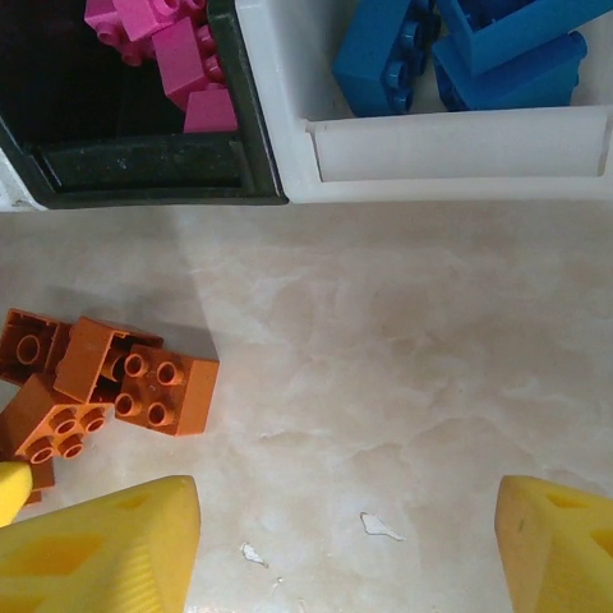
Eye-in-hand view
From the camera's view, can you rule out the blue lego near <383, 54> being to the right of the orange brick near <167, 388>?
No.

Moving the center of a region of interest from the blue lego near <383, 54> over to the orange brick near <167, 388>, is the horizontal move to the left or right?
Left.

